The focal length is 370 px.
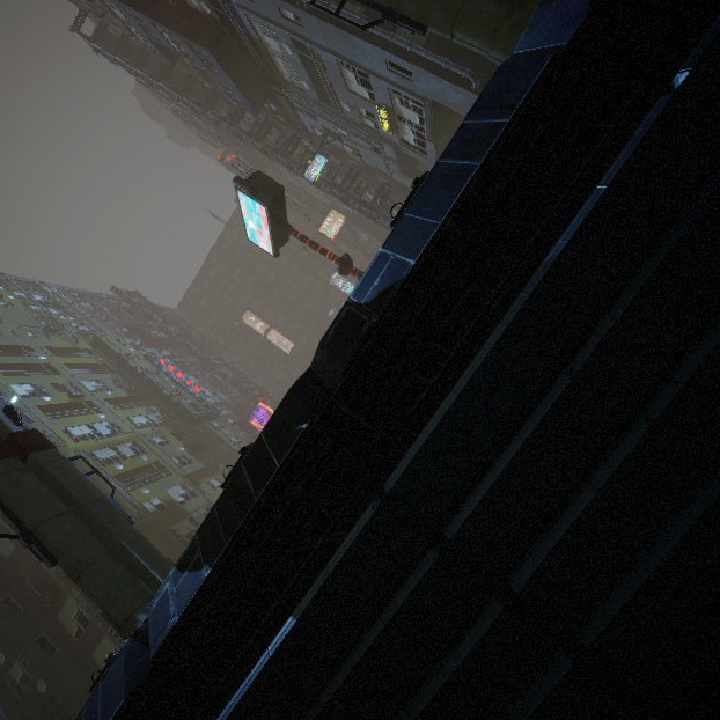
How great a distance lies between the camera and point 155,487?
29385 mm

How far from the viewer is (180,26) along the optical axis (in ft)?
73.7

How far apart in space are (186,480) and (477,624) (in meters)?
32.8

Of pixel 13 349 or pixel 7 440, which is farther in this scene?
pixel 13 349

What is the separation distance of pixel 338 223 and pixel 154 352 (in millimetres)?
30997

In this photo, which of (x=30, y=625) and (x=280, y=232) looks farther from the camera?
(x=30, y=625)

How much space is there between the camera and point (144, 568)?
10.8 metres

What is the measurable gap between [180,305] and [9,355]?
41.8m

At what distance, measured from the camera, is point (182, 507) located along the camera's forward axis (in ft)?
95.9

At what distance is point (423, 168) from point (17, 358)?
3828 cm

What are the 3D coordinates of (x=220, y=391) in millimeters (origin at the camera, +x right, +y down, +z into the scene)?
(-19686, 4504, 51936)

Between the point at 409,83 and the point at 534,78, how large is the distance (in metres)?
13.7

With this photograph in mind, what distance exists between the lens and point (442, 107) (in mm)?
17463

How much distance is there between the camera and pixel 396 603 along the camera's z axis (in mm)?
4866

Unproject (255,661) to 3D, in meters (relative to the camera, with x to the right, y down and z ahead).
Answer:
(-1.63, 4.66, 5.73)

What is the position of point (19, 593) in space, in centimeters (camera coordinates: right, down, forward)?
(-1922, 1314, 2077)

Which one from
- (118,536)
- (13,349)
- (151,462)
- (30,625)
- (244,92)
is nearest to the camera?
(118,536)

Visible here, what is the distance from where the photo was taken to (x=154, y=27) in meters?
23.9

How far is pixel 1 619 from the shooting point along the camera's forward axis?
19.3 m

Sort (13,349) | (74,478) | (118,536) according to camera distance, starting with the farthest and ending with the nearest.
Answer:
1. (13,349)
2. (74,478)
3. (118,536)

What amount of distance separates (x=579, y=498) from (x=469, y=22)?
10.8 meters

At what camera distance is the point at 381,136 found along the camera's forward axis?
22.2 metres
